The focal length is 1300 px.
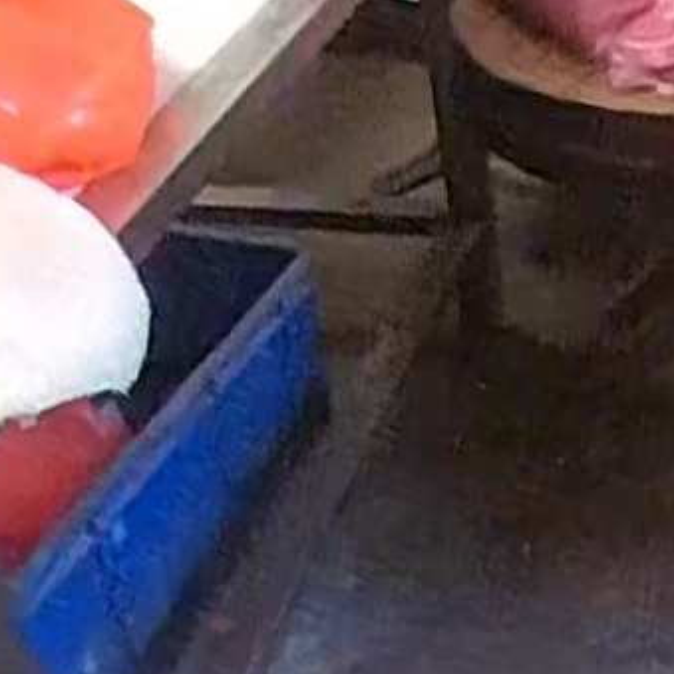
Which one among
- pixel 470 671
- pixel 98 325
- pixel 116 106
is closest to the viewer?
pixel 98 325

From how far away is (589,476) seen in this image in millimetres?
1117

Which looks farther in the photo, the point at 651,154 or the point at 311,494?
the point at 311,494

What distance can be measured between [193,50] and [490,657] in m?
0.536

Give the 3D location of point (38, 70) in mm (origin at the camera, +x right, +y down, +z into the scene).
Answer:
(-140, -125, 620)

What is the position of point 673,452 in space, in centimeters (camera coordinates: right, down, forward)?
(29.4, 10.1, 112.1)

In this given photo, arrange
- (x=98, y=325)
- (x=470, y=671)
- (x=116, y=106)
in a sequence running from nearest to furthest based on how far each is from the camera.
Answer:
(x=98, y=325)
(x=116, y=106)
(x=470, y=671)

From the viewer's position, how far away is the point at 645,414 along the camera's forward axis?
3.683 feet

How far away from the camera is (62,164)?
614 mm

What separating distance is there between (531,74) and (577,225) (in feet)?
0.551

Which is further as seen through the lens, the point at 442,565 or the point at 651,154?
the point at 442,565

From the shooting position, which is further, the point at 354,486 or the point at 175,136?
the point at 354,486

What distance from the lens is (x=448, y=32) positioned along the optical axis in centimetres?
97.4

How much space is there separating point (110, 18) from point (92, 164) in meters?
0.084

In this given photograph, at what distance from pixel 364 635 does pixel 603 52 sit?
0.498m

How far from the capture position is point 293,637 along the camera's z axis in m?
1.054

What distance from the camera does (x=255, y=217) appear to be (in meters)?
1.289

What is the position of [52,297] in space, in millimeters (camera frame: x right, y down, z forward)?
(-108, -15, 502)

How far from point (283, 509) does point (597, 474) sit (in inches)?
11.07

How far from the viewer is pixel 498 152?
40.80 inches

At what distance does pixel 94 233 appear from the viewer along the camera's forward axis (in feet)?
1.730

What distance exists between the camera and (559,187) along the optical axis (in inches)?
40.25

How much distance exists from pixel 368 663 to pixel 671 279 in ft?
1.330
